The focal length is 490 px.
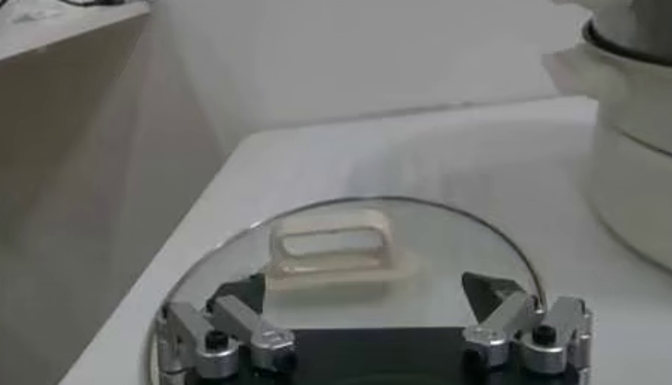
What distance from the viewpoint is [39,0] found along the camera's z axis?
0.674 meters

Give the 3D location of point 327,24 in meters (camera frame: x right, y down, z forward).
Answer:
(-0.011, -0.230, 0.664)

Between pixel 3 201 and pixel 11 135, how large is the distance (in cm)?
13.9

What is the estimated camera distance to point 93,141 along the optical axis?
79.6 cm

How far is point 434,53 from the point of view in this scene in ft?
2.177

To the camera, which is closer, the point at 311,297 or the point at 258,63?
the point at 311,297

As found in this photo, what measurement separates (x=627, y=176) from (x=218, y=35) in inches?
21.78

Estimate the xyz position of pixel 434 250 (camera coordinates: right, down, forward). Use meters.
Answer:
(0.080, 0.047, 0.405)

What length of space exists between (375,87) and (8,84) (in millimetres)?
581

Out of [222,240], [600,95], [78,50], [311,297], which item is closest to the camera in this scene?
[600,95]

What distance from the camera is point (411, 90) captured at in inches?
27.20

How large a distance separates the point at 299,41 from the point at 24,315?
0.805m

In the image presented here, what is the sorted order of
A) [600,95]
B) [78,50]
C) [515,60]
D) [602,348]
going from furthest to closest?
1. [78,50]
2. [515,60]
3. [600,95]
4. [602,348]

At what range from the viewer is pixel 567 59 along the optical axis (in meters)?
0.358

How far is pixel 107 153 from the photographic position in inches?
31.61

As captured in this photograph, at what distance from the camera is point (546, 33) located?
631mm

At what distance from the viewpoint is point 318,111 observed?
0.722 m

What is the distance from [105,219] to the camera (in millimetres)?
865

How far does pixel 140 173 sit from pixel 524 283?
654 millimetres

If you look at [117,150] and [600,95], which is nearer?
[600,95]

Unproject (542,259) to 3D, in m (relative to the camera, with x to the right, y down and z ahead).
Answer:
(0.158, 0.051, 0.379)

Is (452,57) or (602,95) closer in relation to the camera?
(602,95)

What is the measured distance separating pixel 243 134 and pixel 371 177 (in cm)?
28.6
